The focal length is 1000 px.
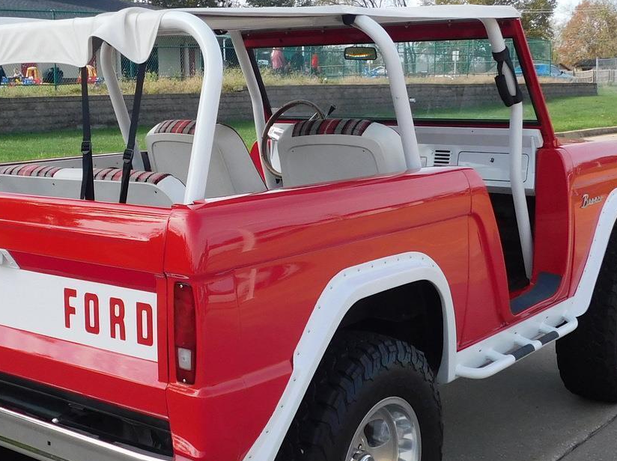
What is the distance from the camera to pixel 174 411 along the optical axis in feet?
8.82

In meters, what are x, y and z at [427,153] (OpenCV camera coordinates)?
(0.60, -0.39, 5.11)

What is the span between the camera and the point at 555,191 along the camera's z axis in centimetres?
444

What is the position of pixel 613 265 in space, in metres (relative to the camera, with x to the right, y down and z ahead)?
(1.46, 0.17, 4.82)

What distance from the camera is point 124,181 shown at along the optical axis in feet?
10.6

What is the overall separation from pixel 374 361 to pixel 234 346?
1.88 feet

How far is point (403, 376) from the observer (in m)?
3.19

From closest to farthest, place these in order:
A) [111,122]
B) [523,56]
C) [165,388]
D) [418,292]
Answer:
[165,388], [418,292], [523,56], [111,122]

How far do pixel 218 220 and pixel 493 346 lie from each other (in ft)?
5.36

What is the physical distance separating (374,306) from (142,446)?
0.97 m

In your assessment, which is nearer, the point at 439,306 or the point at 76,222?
the point at 76,222

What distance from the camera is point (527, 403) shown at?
16.7 ft

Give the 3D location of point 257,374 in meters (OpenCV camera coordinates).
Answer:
(-0.14, 0.40, 2.79)

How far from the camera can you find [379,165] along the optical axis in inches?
144

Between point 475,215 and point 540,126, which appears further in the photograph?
point 540,126

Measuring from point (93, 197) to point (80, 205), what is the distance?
597 mm

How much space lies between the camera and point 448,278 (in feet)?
11.6

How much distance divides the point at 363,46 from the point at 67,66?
177cm

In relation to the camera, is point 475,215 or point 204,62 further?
point 475,215

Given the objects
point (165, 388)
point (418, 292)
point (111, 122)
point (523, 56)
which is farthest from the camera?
point (111, 122)

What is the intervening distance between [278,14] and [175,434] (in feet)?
4.54

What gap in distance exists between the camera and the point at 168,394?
2702 mm

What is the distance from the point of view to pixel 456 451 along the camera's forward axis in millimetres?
4444
